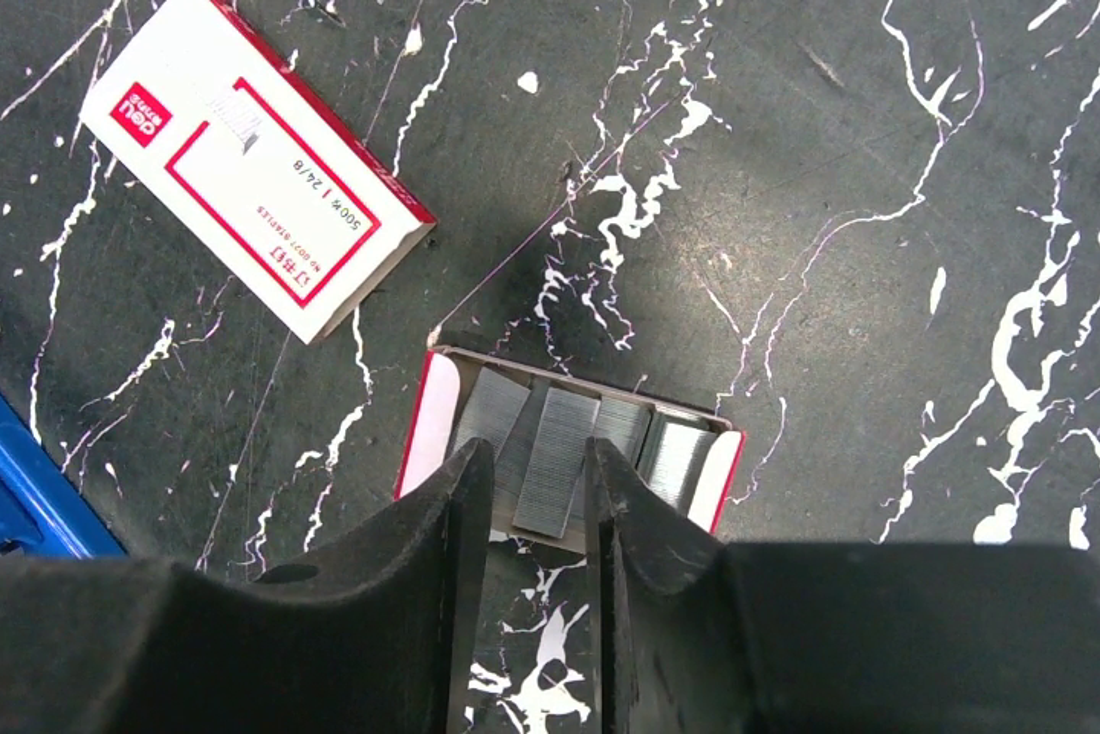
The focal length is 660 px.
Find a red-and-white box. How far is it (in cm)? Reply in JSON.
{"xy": [202, 110], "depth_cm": 13.9}
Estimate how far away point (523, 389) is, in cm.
15.2
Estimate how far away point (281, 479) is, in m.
0.166
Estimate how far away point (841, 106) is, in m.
0.142
